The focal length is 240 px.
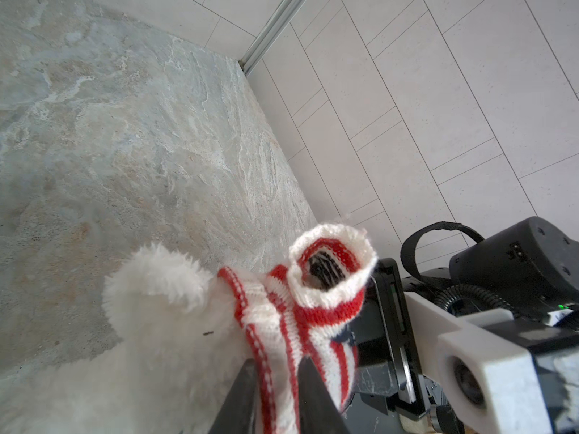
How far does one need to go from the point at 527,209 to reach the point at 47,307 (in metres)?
0.843

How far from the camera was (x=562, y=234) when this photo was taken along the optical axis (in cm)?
18.5

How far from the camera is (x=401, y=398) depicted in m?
0.168

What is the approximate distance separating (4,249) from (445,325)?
39.0cm

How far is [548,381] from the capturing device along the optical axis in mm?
95

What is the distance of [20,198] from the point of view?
255 millimetres

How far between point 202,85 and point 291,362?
635 mm

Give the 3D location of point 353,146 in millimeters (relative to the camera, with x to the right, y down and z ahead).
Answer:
(178, -184, 711)

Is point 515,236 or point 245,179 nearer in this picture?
point 515,236

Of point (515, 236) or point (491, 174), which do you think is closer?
point (515, 236)

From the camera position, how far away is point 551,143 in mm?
527

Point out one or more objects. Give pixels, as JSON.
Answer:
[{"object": "red-and-white striped sweater", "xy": [317, 300]}]

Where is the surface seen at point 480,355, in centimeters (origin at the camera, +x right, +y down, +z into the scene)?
(7.7, 5.3, 10.0)

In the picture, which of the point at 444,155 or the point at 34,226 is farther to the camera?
the point at 444,155

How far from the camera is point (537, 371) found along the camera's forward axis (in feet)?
0.313

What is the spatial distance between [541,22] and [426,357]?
2.213ft

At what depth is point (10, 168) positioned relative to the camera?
260mm

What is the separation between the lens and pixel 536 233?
16.8 centimetres
